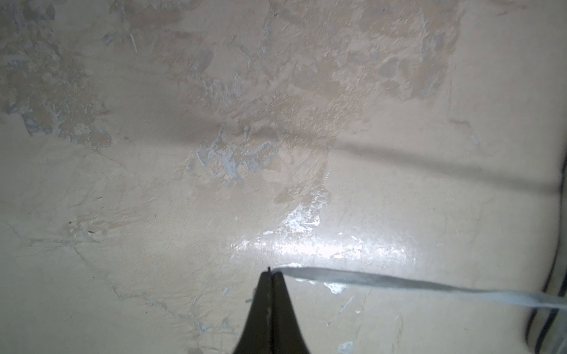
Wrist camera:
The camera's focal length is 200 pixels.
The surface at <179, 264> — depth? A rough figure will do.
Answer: That's 19 cm.
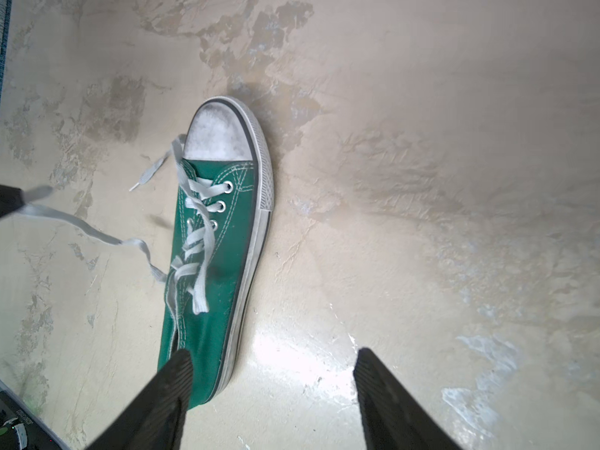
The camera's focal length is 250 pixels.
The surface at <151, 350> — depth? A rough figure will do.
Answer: That's 28 cm.
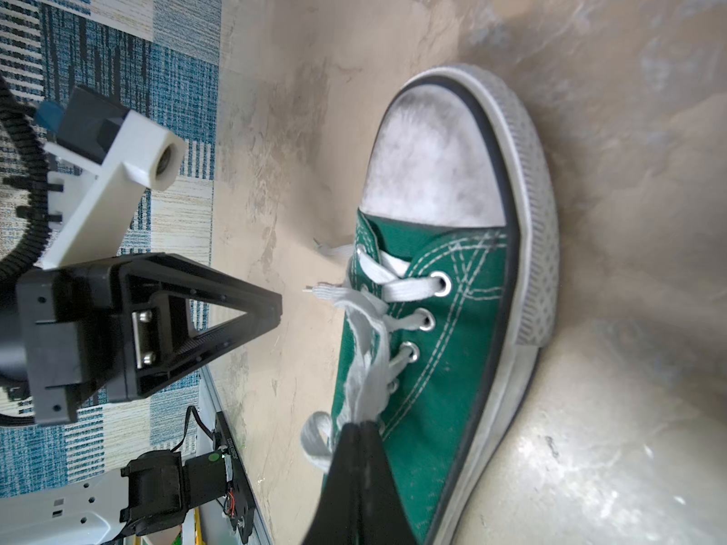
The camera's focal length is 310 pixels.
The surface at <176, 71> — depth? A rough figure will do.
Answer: That's 57 cm.
